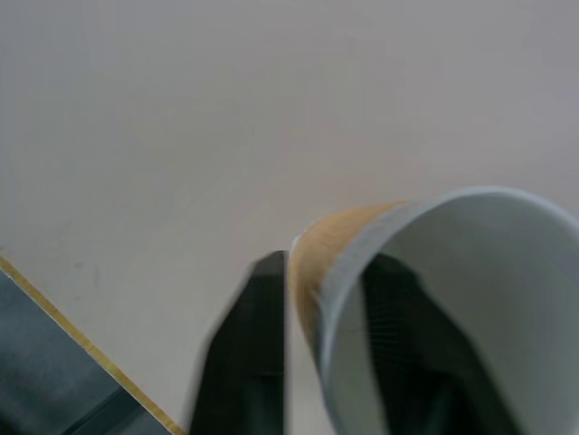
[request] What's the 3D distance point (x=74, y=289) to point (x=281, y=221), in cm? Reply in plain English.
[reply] The distance separating point (x=74, y=289) and point (x=281, y=221) is roughly 9.8 centimeters.
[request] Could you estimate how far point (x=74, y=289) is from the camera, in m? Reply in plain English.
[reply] Point (x=74, y=289) is at a depth of 0.157 meters.
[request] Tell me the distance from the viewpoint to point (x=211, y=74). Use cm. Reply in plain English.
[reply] The camera sees point (x=211, y=74) at a depth of 15.8 centimeters.
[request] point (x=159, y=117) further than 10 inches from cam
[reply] no
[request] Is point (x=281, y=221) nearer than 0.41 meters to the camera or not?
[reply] yes
